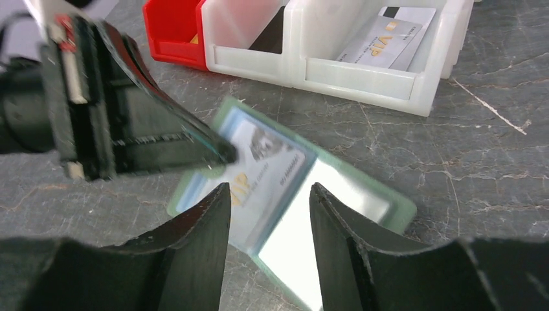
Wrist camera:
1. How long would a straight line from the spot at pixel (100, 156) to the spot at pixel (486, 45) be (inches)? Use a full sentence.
The distance separating the spot at pixel (100, 156) and the spot at pixel (486, 45) is roughly 12.3 in.
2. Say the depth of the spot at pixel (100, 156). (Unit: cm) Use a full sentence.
The z-distance from the camera to the spot at pixel (100, 156) is 17.7 cm.
